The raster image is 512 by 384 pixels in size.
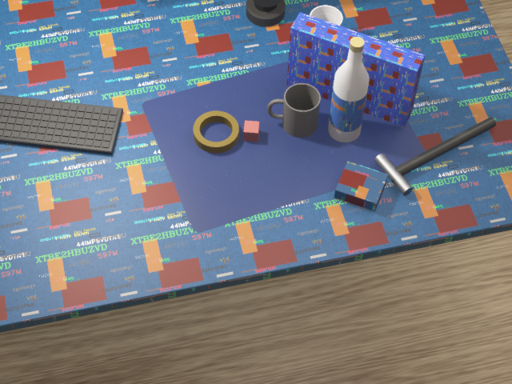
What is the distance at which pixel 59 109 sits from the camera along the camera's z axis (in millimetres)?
2452

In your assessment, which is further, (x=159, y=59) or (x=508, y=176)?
(x=159, y=59)

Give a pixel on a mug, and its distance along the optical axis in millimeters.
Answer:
(298, 102), 2456 millimeters

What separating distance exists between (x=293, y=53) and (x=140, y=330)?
89.9 centimetres

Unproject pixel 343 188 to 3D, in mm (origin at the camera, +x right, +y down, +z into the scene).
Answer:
(193, -8, 2320)

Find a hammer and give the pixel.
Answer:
(429, 155)

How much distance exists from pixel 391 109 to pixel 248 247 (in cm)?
48.1

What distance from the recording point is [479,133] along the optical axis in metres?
2.435

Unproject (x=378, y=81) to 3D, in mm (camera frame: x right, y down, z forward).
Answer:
(277, -250, 2373)

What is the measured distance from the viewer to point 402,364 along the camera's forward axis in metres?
2.795

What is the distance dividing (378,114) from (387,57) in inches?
7.30

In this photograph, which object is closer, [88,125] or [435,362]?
[88,125]

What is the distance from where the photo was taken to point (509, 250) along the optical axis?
300.0 centimetres

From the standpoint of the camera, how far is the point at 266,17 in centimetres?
260.3

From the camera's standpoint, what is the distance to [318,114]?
2415 mm

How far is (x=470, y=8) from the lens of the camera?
268.2 cm

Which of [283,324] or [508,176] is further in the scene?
[283,324]

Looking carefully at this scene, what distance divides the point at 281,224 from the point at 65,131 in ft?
1.796

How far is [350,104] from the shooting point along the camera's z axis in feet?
7.601
